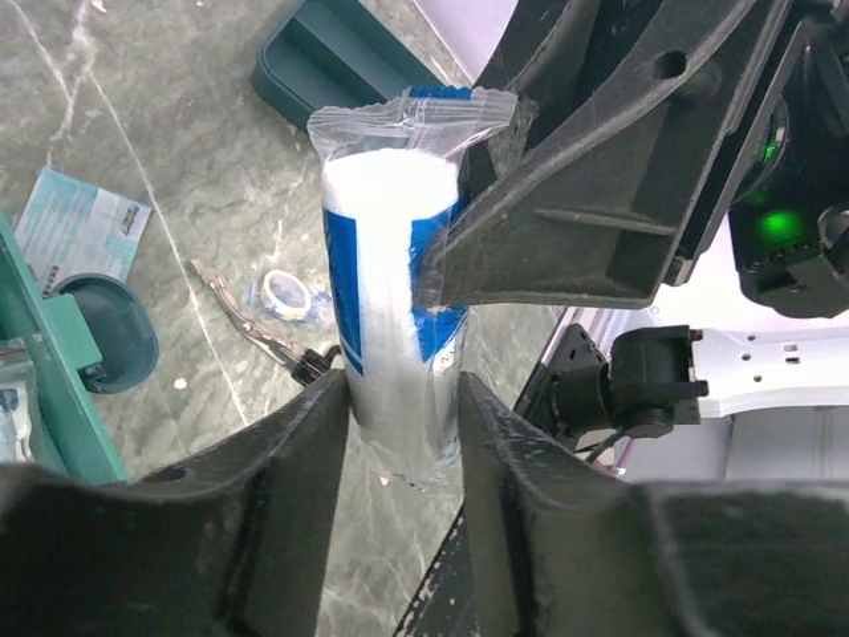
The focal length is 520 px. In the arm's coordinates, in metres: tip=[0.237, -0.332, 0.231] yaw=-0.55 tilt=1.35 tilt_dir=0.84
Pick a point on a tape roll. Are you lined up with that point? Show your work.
Tape roll: pixel (287, 297)
Where the gripper would land if lowered straight down: (199, 467)
Offset right in the picture ≈ 0.032 m
Offset up in the picture ≈ 0.115 m
Picture right, in the arm's axes = (cos(yaw), sin(yaw)) = (cos(-0.55), sin(-0.55)) = (0.853, -0.523)
Picture up, in the arm's axes = (-sin(yaw), cos(yaw)) = (0.523, 0.853)
Move = offset right · picture right + offset up · picture up = 0.032 · (0.853, -0.523) + 0.115 · (0.523, 0.853) = (0.087, 0.081) m
Target = tip + move = (0.237, -0.332) + (0.087, 0.081) = (0.324, -0.251) m
Length of the move = √(0.087² + 0.081²) = 0.119 m
Lined up (within 0.02 m)? 0.119 ≥ 0.02, so no
